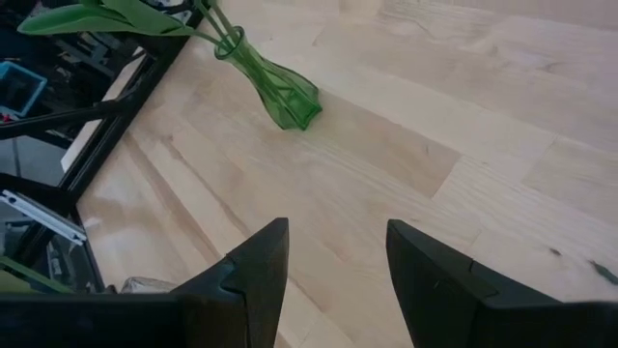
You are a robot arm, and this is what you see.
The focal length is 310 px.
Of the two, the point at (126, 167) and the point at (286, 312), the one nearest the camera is the point at (286, 312).
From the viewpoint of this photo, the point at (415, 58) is 0.330 m away.
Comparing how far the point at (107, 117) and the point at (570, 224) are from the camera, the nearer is the point at (570, 224).
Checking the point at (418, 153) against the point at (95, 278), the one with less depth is the point at (418, 153).
